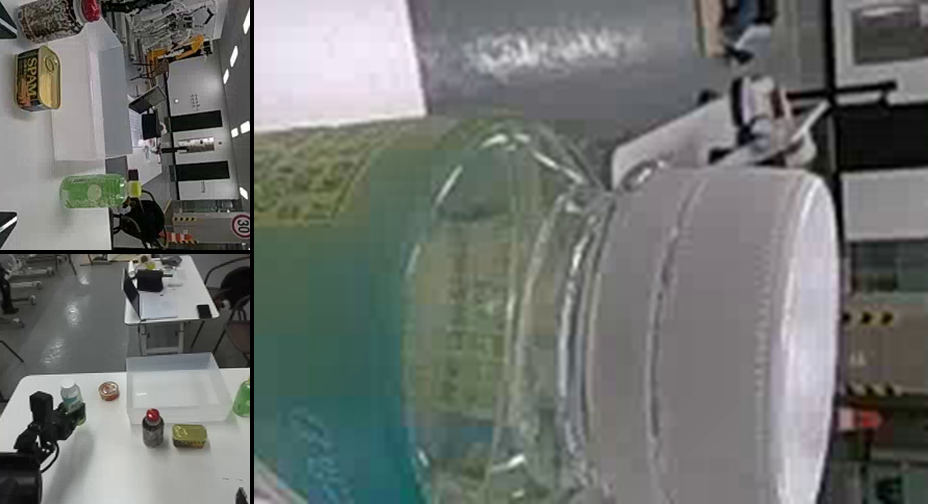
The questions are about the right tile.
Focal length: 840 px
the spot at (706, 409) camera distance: 9.0 centimetres
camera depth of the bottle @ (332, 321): 9.5 centimetres
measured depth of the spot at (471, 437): 9.7 centimetres
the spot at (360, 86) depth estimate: 38.8 centimetres
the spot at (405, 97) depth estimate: 42.2 centimetres
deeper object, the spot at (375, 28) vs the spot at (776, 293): the spot at (375, 28)
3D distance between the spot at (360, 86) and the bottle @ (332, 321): 31.5 centimetres
